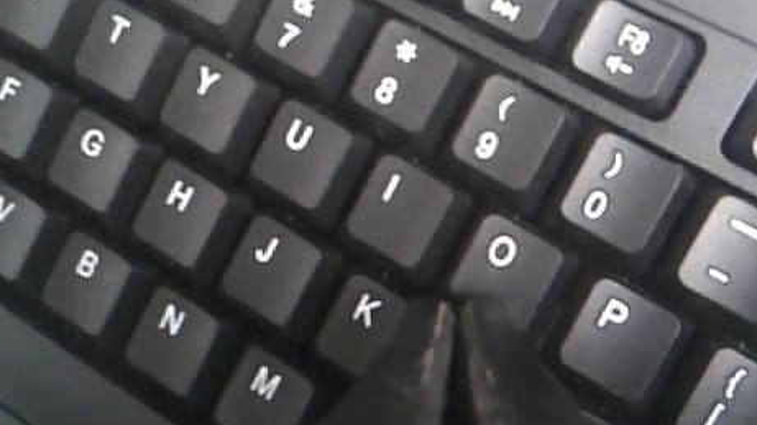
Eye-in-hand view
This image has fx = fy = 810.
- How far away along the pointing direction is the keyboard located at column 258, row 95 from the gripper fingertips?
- about 3.0 cm
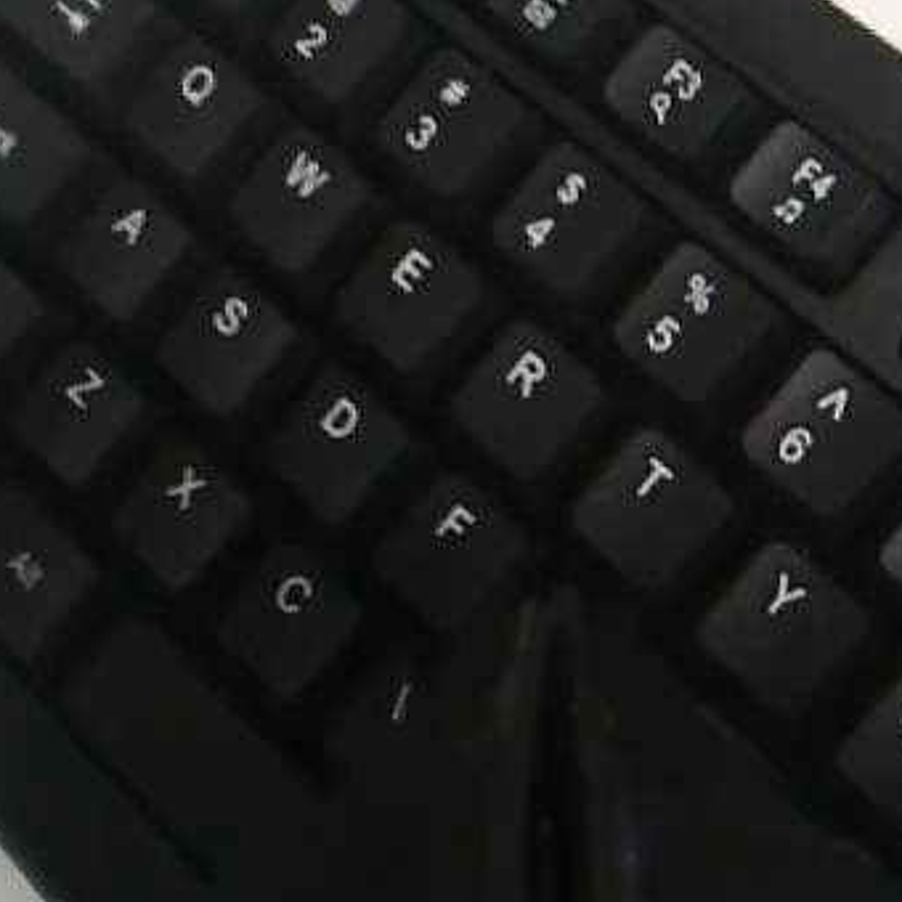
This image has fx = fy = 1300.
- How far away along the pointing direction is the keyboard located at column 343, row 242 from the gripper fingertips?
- about 5.6 cm
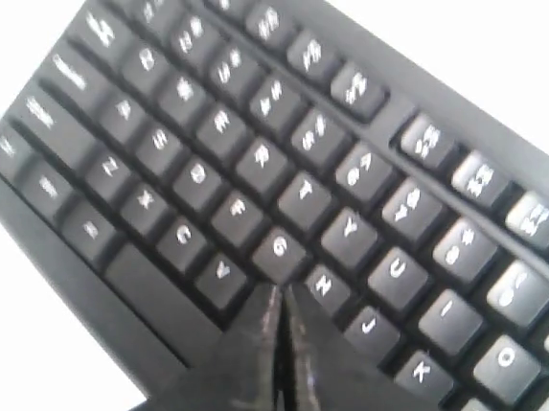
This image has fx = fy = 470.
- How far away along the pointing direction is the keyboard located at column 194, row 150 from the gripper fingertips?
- about 6.5 cm
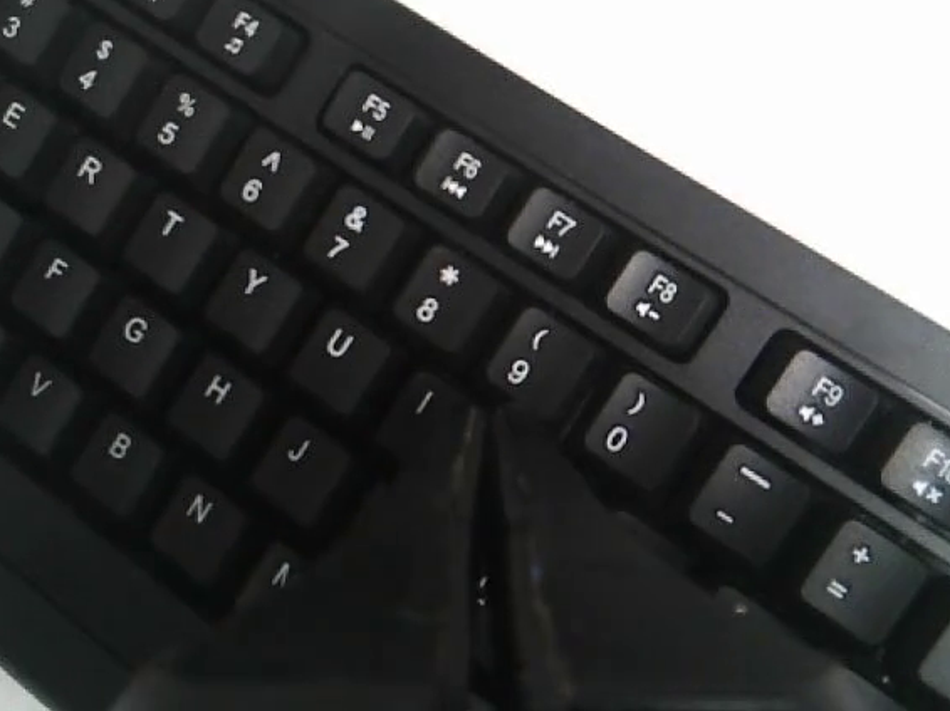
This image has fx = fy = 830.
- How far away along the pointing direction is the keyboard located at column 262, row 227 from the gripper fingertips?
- about 3.9 cm
